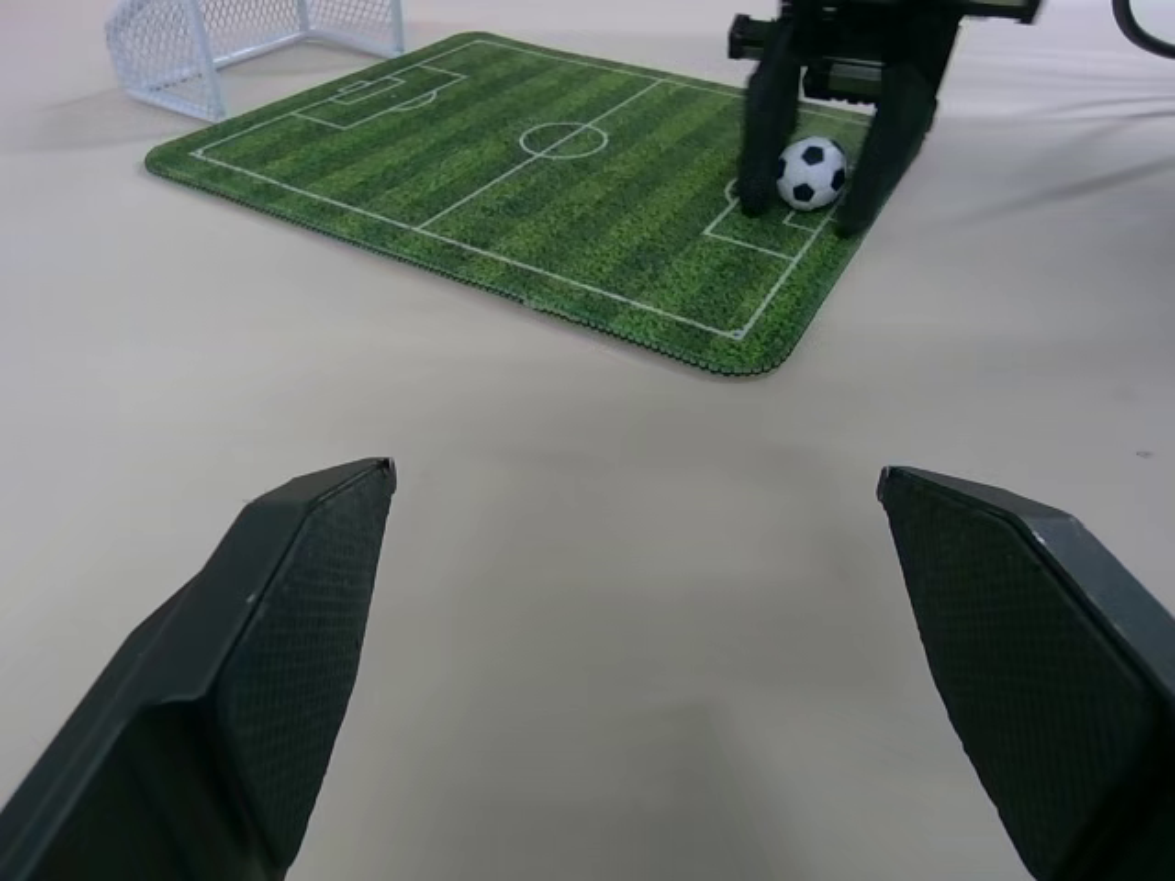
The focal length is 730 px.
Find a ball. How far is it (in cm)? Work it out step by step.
Position in the image: (808, 175)
Edge pixels: (812, 136), (812, 210)
Size in the image = 210 - 136 = 74 px
Actual size ≈ 2.3 cm
Depth = focal length × actual size / size in the image = 730 × 2.3 / 74 = 22.7 cm
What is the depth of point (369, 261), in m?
0.21
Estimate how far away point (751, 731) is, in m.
0.11
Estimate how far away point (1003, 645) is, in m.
0.07
